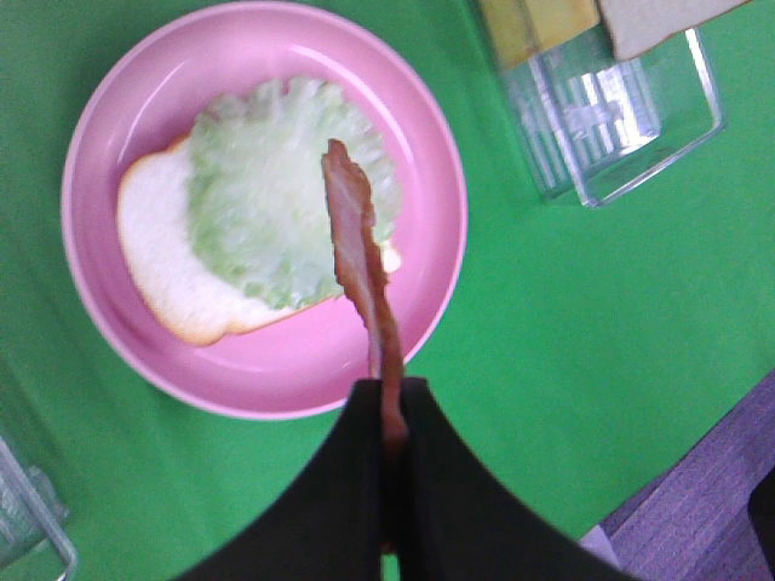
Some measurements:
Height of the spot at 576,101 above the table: 0.00 meters.
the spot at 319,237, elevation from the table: 0.03 meters.
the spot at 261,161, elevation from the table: 0.03 meters.
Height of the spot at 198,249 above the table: 0.03 meters.
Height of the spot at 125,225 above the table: 0.03 meters.
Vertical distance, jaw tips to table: 0.22 meters.
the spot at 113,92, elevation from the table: 0.03 meters.
